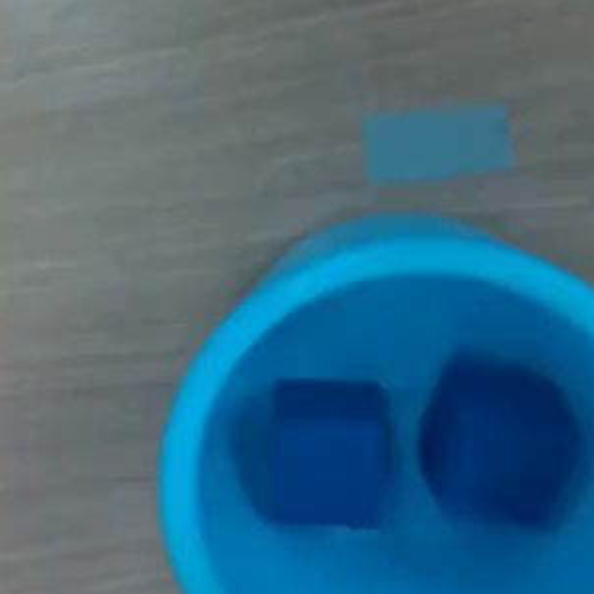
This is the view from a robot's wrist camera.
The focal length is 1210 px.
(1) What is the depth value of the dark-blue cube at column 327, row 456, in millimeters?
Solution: about 273 millimeters
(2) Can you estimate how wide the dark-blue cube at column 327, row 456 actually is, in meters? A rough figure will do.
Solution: about 0.03 meters
